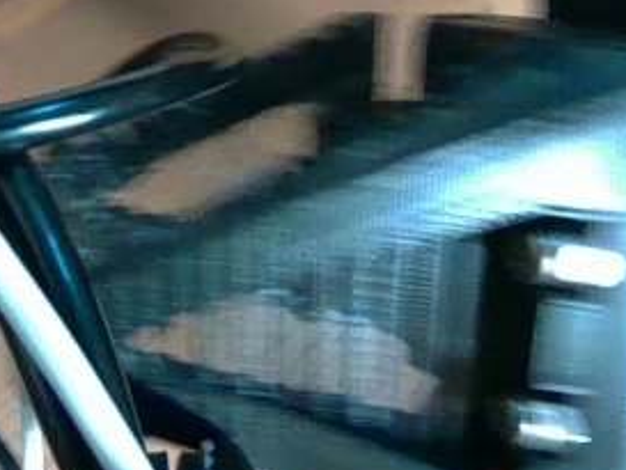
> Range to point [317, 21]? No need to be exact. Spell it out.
fifty-five centimetres
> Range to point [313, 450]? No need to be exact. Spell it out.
ten centimetres
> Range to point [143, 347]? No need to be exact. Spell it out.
ten centimetres
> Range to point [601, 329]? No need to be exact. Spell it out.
nine centimetres
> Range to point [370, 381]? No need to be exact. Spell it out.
ten centimetres
